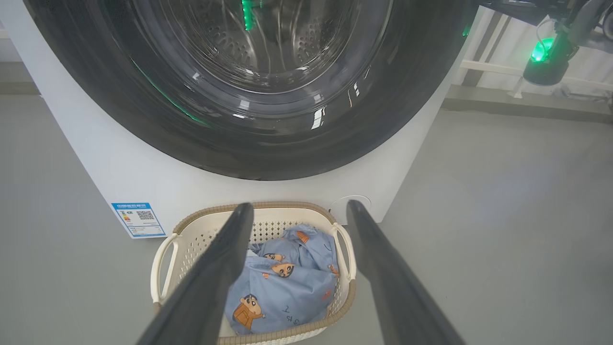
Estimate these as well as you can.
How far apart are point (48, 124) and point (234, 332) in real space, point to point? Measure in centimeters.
101.6 cm

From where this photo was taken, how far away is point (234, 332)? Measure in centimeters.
36.6 cm

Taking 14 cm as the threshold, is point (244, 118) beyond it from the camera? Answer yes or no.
Yes

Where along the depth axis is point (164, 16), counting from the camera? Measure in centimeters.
27.0 cm

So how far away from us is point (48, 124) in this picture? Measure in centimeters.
81.8 cm

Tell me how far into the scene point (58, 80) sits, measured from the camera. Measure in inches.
11.0 in

